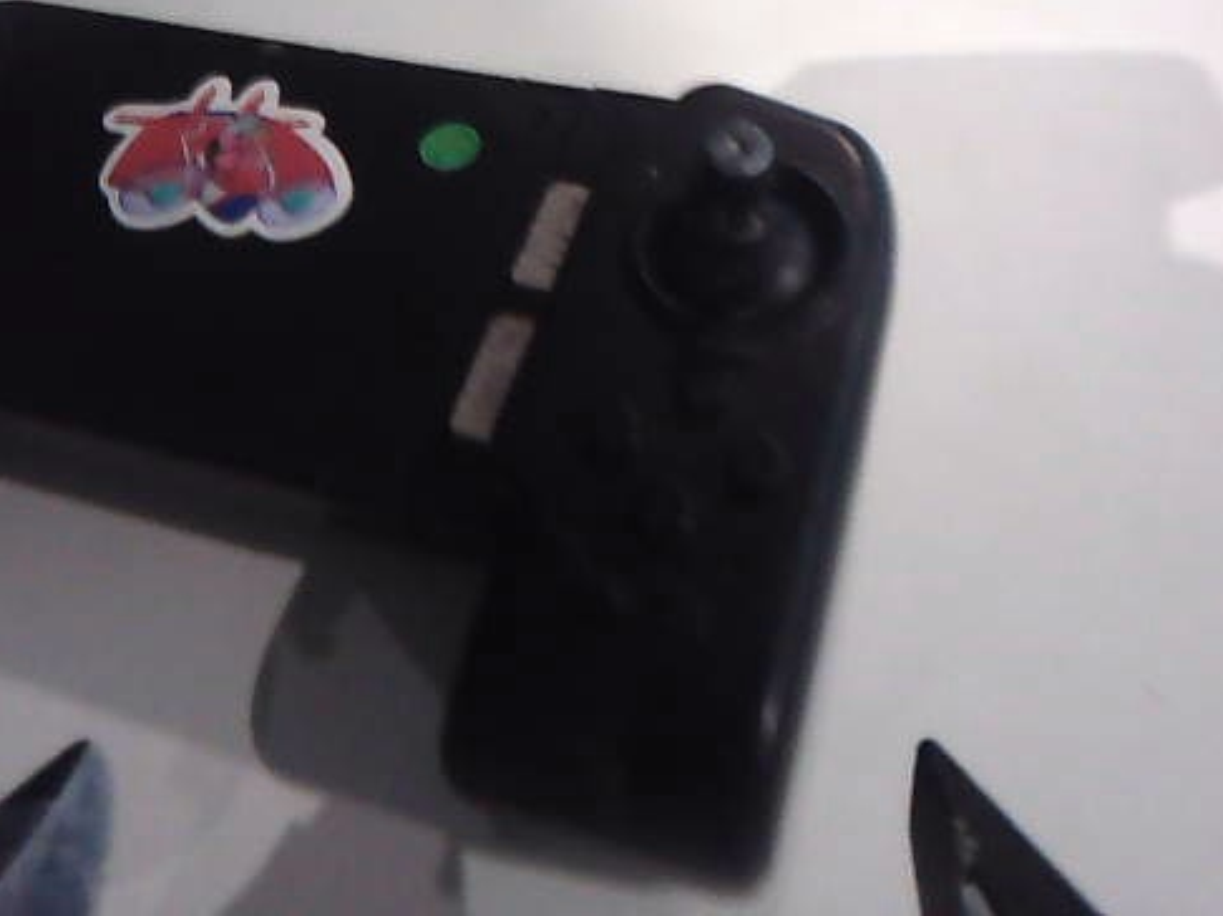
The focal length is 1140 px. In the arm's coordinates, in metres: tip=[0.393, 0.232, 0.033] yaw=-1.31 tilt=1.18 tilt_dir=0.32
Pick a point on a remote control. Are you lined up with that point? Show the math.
Remote control: pixel (554, 330)
Where the gripper would land if lowered vertically: (581, 850)
Error right in the picture ≈ -0.005 m
Error up in the picture ≈ 0.063 m
Picture right, in the arm's axes = (cos(yaw), sin(yaw)) = (cos(-1.31), sin(-1.31)) = (0.258, -0.966)
Picture up, in the arm's axes = (-sin(yaw), cos(yaw)) = (0.966, 0.258)
Move = error right × picture right + error up × picture up = -0.005 × (0.258, -0.966) + 0.063 × (0.966, 0.258) = (0.060, 0.021) m
Goal = tip + move = (0.393, 0.232) + (0.060, 0.021) = (0.453, 0.253) m
Length of the move = √(0.060² + 0.021²) = 0.064 m
Lined up (within 0.02 m)? 0.064 ≥ 0.02, so no
